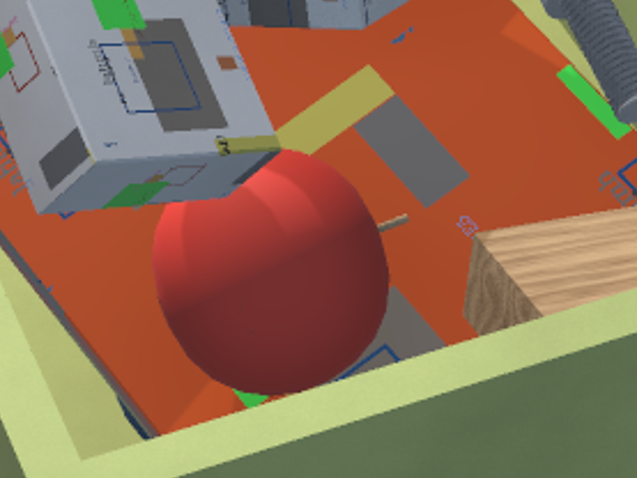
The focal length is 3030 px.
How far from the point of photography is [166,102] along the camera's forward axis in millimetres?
828

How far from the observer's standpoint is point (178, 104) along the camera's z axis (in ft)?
2.723

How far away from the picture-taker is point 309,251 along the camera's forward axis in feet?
2.821

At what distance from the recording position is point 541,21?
3.673 ft
